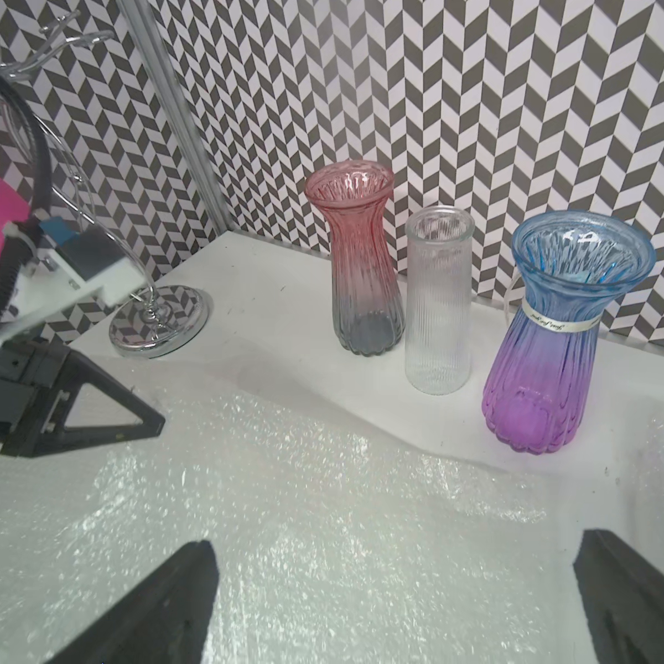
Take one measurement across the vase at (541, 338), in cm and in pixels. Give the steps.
True size ≈ 21.5 cm
Endpoints: (496, 435), (599, 215)
Size in the image = sqrt((599 - 496)^2 + (435 - 215)^2) = 243 px
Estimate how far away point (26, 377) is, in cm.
22.5
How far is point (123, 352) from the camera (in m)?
0.557
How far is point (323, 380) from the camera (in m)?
0.497
